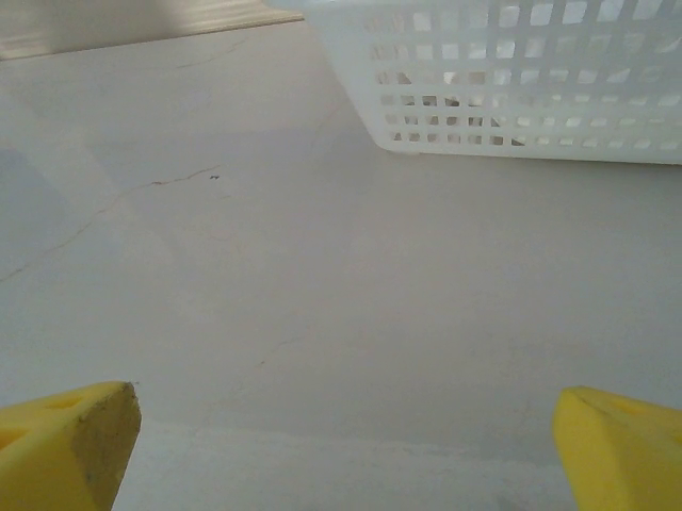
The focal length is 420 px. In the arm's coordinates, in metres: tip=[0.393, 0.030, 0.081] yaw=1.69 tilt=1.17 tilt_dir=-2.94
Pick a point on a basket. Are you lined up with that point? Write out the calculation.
Basket: at (512, 101)
Going straight down, the gripper lands at: (378, 474)
Error right in the image ≈ 0.070 m
Error up in the image ≈ 0.132 m
Image right, in the arm's axes = (cos(yaw), sin(yaw)) = (cos(1.69), sin(1.69)) = (-0.119, 0.993)
Image up, in the arm's axes = (-sin(yaw), cos(yaw)) = (-0.993, -0.119)
Move = error right × image right + error up × image up = 0.070 × (-0.119, 0.993) + 0.132 × (-0.993, -0.119) = (-0.139, 0.054) m
New position = tip + move = (0.393, 0.030) + (-0.139, 0.054) = (0.254, 0.084) m
Distance to move = √((-0.139)² + 0.054²) = 0.149 m
Lined up (within 0.02 m)? 0.149 ≥ 0.02, so no
